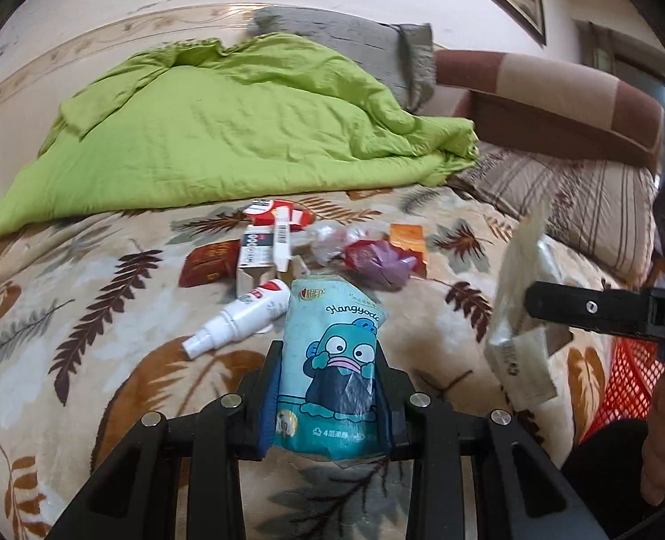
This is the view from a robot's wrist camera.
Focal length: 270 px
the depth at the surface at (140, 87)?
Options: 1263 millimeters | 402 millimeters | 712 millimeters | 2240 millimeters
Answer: 402 millimeters
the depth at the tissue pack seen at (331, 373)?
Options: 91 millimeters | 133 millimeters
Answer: 91 millimeters
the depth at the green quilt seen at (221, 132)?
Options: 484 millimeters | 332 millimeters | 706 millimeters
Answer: 484 millimeters
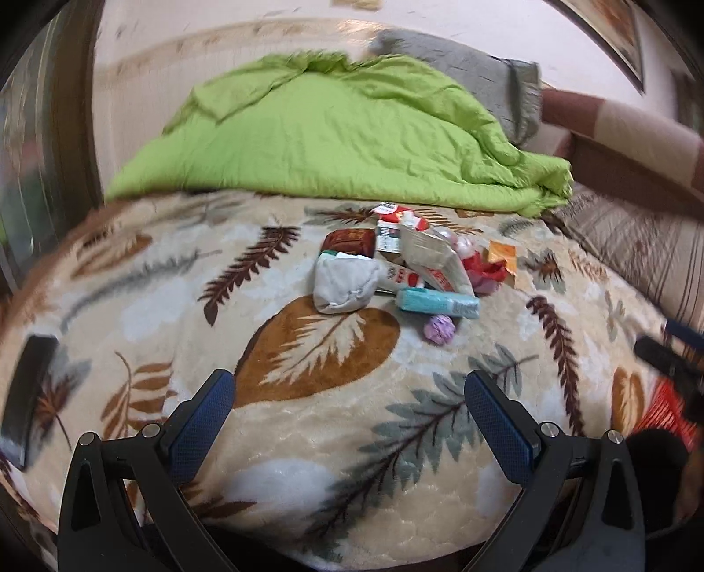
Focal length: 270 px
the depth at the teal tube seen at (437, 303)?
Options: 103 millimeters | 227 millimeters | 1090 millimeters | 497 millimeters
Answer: 227 millimeters
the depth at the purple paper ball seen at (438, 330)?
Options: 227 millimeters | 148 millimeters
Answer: 227 millimeters
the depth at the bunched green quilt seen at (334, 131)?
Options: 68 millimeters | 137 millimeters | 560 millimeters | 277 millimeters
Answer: 560 millimeters
